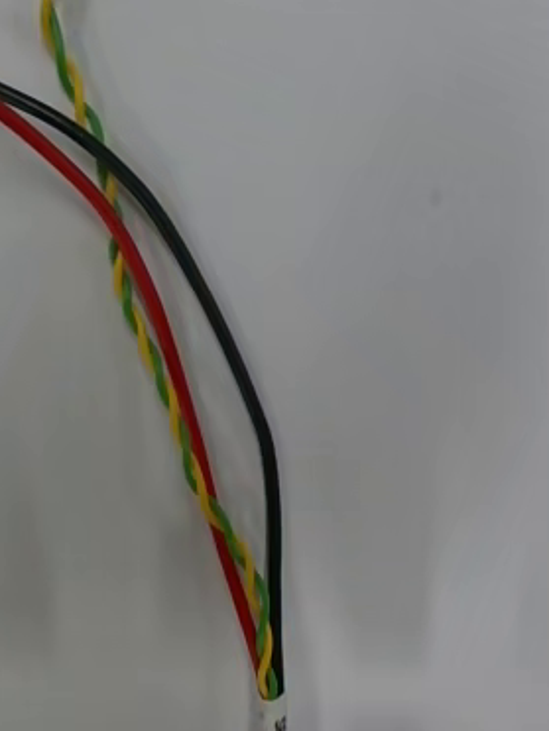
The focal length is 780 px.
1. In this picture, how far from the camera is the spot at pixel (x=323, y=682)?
around 118 millimetres
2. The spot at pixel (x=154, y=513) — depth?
around 111 millimetres
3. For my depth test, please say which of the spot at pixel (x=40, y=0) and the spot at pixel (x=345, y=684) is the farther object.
the spot at pixel (x=345, y=684)
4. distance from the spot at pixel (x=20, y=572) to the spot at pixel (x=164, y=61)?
around 74 millimetres
